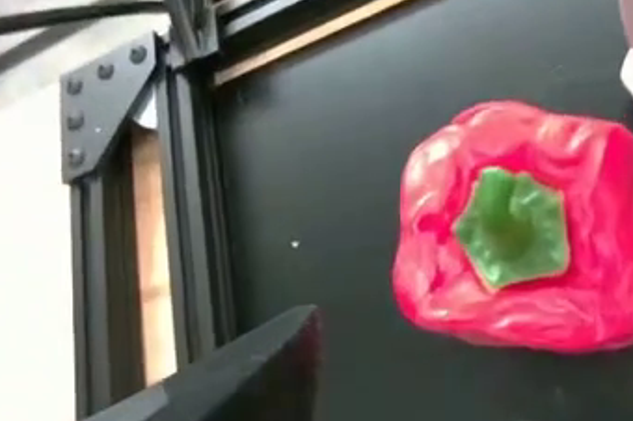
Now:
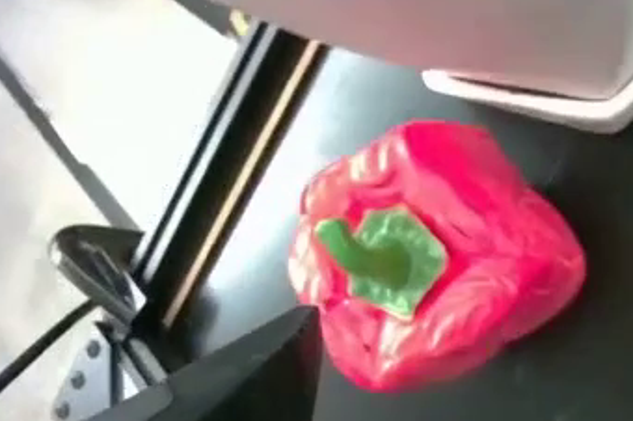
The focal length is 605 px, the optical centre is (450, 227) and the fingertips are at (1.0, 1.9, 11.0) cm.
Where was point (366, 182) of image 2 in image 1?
[545, 149]
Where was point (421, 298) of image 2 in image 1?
[514, 282]
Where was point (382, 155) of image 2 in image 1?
[577, 138]
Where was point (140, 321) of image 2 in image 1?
[197, 63]
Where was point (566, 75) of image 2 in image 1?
out of view
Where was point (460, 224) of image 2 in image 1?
[600, 250]
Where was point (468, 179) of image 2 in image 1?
[631, 215]
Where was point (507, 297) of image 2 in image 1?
[590, 337]
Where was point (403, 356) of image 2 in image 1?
[461, 315]
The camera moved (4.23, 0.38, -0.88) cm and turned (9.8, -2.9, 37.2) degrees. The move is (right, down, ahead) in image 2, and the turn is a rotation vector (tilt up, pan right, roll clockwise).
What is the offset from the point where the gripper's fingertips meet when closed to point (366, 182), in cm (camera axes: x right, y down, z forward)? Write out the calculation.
Same point in image 1: (545, 149)
Lens distortion: small
Corrected for the turn = (545, 149) rotated by (-9.8, 2.9, -37.2) degrees = (539, 195)
Disparity in x = 539 - 366 = 173 px
Pixels from centre = 539 - 450 = 89 px
Depth = (focal length × move right - pixels from centre × move ahead) / disparity = (605 × 4.23 - 89 × (-0.88)) / 173 = (2559.15 - (-78.32)) / 173 = 2637.47 / 173 = 15.2 cm
Right of the camera = (x - centre x) × depth / focal length = (366 - 450) × 15.2 / 605 = -2.1 cm
Down from the camera = (y - centre y) × depth / focal length = (182 - 227) × 15.2 / 605 = -1.1 cm
From the fingertips = (right, down, depth) - fingertips = (-2.1, -1.1, 15.2) - (1.0, 1.9, 11.0) = (-3.1, -3.0, 4.2) cm
Would the fingertips close on that exact spot? no
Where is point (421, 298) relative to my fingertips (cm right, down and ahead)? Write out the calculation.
Same point in image 1: (514, 282)
Lens distortion: small
Corrected for the turn = (514, 282) rotated by (-9.8, 2.9, -37.2) degrees = (599, 320)
Disparity in x = 599 - 421 = 178 px
Pixels from centre = 599 - 450 = 149 px
Depth = (focal length × move right - pixels from centre × move ahead) / disparity = (605 × 4.23 - 149 × (-0.88)) / 178 = (2559.15 - (-131.12)) / 178 = 2690.27 / 178 = 15.1 cm
Right of the camera = (x - centre x) × depth / focal length = (421 - 450) × 15.1 / 605 = -0.7 cm
Down from the camera = (y - centre y) × depth / focal length = (298 - 227) × 15.1 / 605 = 1.8 cm
From the fingertips = (right, down, depth) - fingertips = (-0.7, 1.8, 15.1) - (1.0, 1.9, 11.0) = (-1.7, -0.1, 4.1) cm
Would the fingertips close on that exact spot? no
